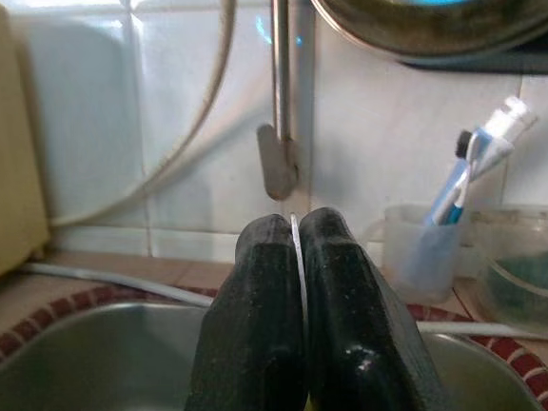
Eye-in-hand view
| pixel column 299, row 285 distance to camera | 7.0 cm |
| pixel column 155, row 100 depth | 40.7 cm |
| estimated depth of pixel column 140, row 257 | 45.1 cm |
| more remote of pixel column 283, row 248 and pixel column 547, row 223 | pixel column 547, row 223 |
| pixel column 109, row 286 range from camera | 38.6 cm |
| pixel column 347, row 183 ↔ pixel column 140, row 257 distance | 25.6 cm |
